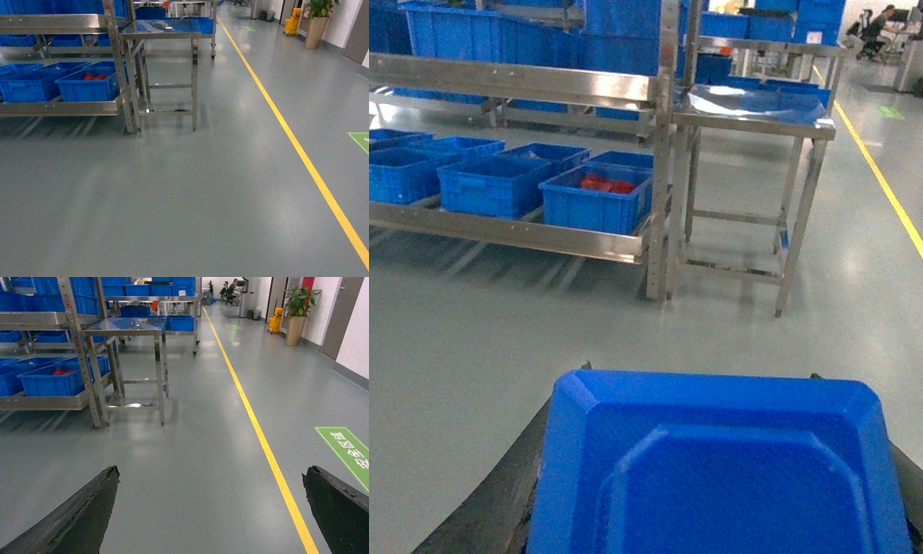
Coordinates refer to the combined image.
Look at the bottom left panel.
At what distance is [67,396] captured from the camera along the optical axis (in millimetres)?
1631

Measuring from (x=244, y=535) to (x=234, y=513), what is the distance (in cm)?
12.8

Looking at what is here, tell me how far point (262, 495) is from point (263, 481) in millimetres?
106

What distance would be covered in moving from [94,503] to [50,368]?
2.225 meters

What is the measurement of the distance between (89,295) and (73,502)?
2.270 meters

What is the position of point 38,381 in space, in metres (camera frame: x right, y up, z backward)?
(-1.039, 0.272, -1.593)

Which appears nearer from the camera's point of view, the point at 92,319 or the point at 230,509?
the point at 230,509

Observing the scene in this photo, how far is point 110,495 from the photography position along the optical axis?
9.1 cm

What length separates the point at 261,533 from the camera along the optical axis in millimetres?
1137

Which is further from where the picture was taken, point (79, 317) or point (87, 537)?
point (79, 317)

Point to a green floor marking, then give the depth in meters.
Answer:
(346, 450), 1.702 meters

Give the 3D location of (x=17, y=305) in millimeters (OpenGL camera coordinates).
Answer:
(-1288, 871, -1741)

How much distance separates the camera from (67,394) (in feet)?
5.369

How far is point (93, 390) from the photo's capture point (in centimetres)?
175.9

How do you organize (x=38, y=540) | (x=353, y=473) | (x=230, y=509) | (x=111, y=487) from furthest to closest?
1. (x=353, y=473)
2. (x=230, y=509)
3. (x=111, y=487)
4. (x=38, y=540)

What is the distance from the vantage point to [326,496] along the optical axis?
0.285 feet

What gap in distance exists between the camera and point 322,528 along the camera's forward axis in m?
0.091

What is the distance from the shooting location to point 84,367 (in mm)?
1648
